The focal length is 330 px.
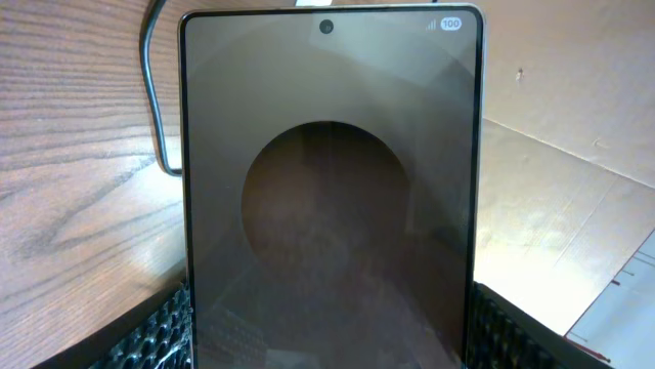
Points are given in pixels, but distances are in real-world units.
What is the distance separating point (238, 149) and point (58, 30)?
0.146 meters

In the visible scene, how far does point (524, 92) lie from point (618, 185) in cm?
28.7

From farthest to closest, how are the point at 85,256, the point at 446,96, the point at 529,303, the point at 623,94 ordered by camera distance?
the point at 529,303 > the point at 623,94 > the point at 85,256 > the point at 446,96

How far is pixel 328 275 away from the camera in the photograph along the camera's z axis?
0.089 metres

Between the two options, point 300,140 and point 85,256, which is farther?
point 85,256

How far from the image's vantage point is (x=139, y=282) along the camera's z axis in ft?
1.092

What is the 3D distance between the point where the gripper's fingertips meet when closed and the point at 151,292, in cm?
34.9

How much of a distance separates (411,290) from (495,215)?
2.652ft

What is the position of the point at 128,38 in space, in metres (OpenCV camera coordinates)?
(-0.121, -0.087, 0.196)

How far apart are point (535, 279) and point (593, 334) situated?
2889 mm

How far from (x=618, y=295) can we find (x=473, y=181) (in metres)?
3.652

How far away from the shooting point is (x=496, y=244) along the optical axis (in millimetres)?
814

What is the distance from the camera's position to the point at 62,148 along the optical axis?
18.9cm

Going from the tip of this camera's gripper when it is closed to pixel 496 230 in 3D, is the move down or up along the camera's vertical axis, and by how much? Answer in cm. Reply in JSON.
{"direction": "down", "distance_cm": 7.6}

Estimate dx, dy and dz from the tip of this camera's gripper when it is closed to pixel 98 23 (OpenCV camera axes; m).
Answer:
(-0.123, -0.120, 0.081)

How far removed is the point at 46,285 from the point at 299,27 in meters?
0.256

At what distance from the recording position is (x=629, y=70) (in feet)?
2.175

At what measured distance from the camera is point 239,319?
0.091 m

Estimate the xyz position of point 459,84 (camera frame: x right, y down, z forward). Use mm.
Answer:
(31, -24, 81)

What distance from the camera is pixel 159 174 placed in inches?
11.23

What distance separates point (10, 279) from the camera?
0.644ft

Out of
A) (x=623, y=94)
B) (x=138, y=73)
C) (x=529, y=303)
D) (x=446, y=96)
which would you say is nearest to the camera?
(x=446, y=96)

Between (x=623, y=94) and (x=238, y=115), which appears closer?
(x=238, y=115)

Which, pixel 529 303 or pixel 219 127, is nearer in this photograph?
pixel 219 127

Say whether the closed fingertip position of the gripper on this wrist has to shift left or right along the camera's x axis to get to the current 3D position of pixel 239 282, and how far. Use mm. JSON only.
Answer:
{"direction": "left", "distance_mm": 24}

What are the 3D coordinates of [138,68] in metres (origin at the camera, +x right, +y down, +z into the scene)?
(-0.124, -0.076, 0.213)

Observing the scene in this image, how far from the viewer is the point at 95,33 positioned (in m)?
0.176
